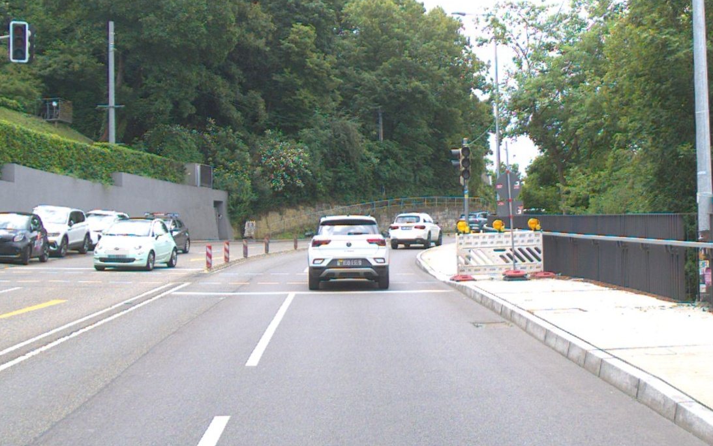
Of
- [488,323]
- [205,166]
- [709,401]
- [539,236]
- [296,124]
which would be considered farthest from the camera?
[296,124]

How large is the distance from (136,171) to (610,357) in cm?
4657

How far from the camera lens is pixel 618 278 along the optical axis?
776 inches

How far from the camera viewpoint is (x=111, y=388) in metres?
9.85

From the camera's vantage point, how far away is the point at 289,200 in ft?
232

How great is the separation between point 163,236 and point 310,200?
1613 inches

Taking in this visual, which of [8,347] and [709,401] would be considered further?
[8,347]

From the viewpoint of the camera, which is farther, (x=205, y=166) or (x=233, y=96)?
(x=233, y=96)

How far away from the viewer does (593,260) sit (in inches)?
854

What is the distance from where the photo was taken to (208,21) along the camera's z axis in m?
60.3

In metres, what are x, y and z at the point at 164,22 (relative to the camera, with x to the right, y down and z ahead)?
(-10.61, -10.59, 59.24)

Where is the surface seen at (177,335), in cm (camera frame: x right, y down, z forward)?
(-238, 144, 1428)

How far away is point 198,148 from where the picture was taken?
65407 mm

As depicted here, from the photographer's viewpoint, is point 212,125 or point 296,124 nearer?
point 212,125

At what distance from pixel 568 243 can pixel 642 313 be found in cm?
994

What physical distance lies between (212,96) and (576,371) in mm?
59584

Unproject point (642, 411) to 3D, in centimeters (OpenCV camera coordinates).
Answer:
(230, 144, 837)

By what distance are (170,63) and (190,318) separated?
1839 inches

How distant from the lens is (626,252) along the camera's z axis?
19220mm

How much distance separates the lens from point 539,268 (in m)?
25.2

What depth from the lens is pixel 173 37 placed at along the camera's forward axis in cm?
5946

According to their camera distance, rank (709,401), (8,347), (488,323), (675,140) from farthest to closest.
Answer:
1. (675,140)
2. (488,323)
3. (8,347)
4. (709,401)

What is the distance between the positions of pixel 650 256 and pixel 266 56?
60586 mm
